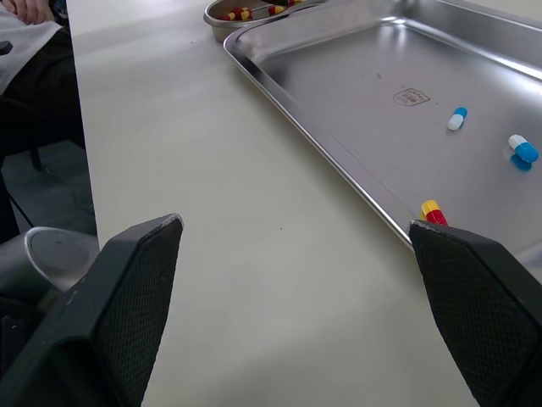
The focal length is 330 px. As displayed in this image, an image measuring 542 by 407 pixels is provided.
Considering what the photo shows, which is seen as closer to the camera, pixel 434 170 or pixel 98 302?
pixel 98 302

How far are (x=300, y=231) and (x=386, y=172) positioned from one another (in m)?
0.061

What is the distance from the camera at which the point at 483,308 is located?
0.223 feet

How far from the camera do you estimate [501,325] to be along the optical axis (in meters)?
0.063

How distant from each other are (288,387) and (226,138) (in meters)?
0.160

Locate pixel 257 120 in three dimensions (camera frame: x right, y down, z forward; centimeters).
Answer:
(-1.1, -6.2, 23.8)

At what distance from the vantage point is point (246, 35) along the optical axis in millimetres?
289

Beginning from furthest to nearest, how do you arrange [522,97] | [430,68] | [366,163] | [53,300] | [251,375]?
1. [53,300]
2. [430,68]
3. [522,97]
4. [366,163]
5. [251,375]

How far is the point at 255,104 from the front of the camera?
0.253 m

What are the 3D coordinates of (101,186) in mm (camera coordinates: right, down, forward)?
(-108, -13, 207)

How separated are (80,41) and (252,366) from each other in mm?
435

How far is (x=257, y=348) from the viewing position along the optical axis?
130 mm

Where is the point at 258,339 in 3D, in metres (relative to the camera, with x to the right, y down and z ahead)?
(-0.005, 0.053, 0.133)

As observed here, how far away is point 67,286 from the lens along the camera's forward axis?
31.8cm

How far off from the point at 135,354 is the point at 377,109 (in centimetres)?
21.9

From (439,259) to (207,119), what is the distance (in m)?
0.202

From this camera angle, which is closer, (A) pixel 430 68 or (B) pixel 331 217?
(B) pixel 331 217

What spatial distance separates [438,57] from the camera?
27.8 cm

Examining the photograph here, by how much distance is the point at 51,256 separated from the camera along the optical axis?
32.5cm

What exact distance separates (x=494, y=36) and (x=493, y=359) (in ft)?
0.950

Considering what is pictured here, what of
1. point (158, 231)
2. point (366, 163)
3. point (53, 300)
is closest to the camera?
point (158, 231)

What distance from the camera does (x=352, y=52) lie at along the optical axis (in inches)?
11.70

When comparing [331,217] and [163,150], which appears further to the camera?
[163,150]
